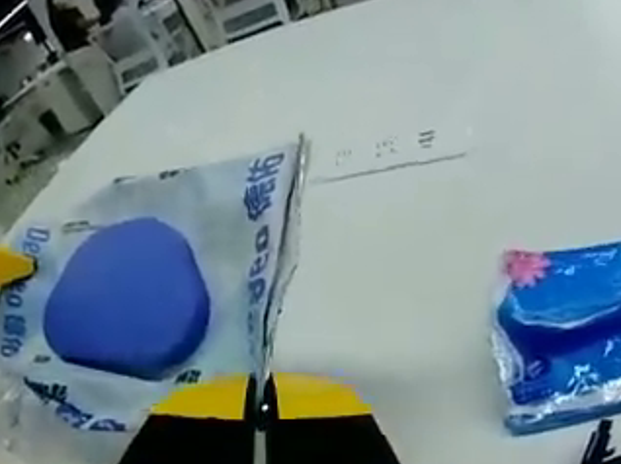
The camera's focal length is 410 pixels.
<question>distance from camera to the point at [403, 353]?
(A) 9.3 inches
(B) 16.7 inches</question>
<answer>A</answer>
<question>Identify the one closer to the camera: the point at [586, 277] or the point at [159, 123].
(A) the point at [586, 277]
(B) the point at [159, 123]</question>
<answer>A</answer>
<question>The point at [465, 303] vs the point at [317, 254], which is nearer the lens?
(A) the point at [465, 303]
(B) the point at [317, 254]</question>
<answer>A</answer>
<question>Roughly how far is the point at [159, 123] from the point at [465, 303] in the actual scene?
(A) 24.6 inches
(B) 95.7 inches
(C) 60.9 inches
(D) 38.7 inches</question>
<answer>A</answer>
